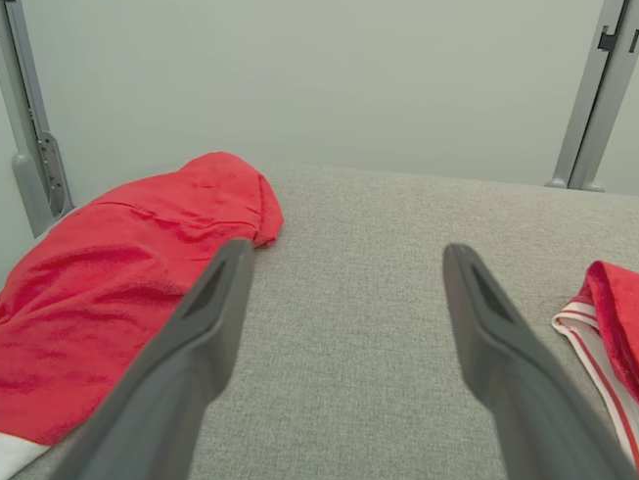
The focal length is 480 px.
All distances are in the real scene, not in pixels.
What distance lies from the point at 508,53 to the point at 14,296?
0.77 metres

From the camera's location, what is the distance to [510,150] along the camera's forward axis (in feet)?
2.76

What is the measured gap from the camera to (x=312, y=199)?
0.44 metres

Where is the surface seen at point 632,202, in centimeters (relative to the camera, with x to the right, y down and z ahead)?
(32.2, -3.9, 47.9)

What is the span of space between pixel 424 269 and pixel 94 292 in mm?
217

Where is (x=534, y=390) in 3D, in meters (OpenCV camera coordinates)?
(0.032, 0.022, 0.071)

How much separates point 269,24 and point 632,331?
0.71 metres

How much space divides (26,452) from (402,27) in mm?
748

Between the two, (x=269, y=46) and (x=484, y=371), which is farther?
(x=269, y=46)

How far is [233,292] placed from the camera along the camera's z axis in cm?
8.9

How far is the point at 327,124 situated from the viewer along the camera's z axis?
85.7cm

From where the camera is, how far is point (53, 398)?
23.6 centimetres

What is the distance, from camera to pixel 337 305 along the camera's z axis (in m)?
0.31

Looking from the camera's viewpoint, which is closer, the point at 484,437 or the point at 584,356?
the point at 484,437

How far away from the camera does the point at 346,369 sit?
26.9cm

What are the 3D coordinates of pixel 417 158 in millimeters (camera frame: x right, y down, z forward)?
(180, -151, 870)

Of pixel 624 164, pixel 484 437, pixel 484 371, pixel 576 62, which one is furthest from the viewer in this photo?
pixel 624 164

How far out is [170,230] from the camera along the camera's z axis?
0.32 m

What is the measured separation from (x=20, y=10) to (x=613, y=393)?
1.00 m

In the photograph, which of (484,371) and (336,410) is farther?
(336,410)

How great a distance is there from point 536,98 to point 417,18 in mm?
244

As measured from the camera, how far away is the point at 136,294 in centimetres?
27.2

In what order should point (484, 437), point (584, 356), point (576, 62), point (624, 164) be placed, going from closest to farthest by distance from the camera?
point (484, 437), point (584, 356), point (576, 62), point (624, 164)
